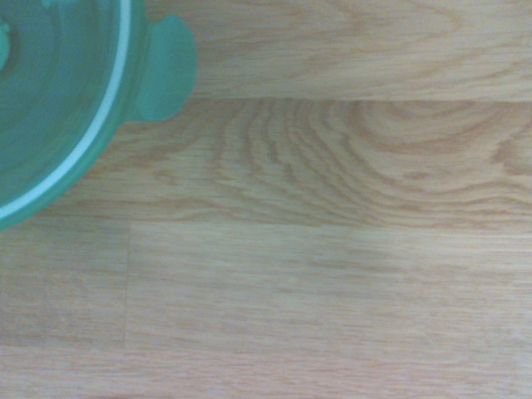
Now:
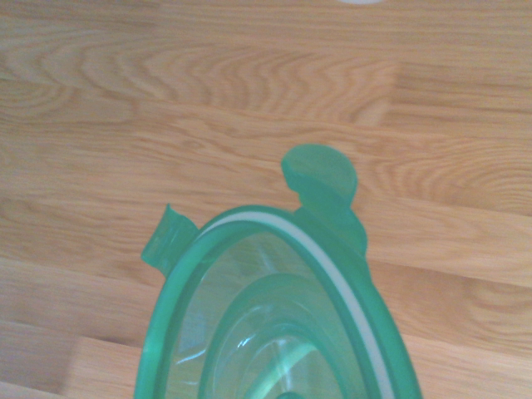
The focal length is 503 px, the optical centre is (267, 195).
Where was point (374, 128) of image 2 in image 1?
out of view
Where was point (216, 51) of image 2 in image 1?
out of view
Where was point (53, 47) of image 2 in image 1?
out of view
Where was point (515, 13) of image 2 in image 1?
out of view
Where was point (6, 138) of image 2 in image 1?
out of view
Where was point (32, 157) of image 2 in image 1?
out of view
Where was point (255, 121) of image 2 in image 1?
out of view
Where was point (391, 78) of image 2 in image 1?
out of view
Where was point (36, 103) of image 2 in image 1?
out of view
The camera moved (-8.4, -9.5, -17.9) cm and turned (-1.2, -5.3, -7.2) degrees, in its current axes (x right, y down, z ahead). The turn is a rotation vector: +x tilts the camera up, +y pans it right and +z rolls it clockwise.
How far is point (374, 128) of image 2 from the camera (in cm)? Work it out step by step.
In image 1: out of view, so can't triangulate
Depth: about 36.0 cm
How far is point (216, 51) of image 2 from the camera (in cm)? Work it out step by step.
In image 1: out of view, so can't triangulate
Depth: about 37.7 cm
